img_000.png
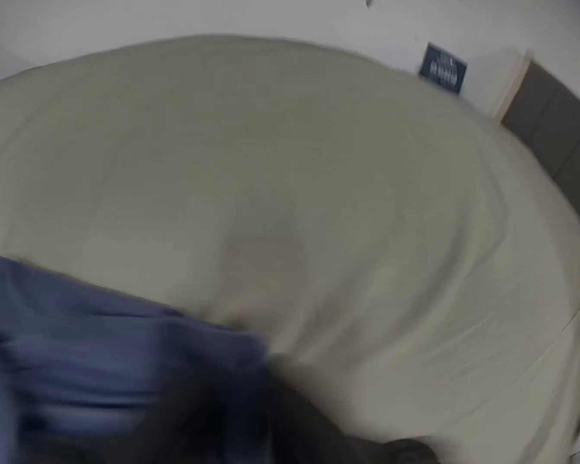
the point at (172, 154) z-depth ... 18.4 cm
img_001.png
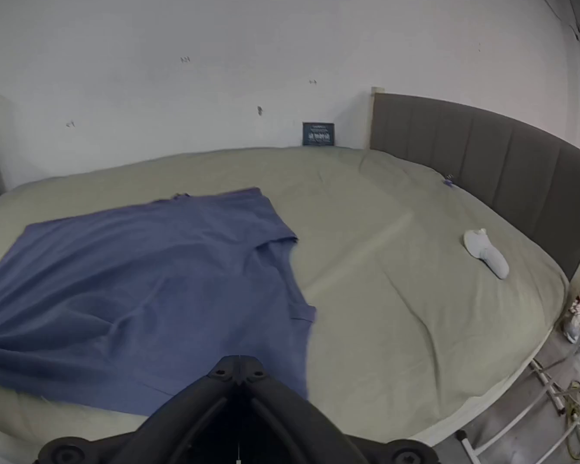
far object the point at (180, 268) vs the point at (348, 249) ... The point at (348, 249)
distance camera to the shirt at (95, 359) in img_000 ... 8.5 cm
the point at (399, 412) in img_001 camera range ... 18.9 cm
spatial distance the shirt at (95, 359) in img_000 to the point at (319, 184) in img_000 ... 18.8 cm
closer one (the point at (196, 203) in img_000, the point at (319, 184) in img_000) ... The point at (196, 203) in img_000
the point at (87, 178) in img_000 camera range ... 15.6 cm
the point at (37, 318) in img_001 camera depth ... 19.7 cm
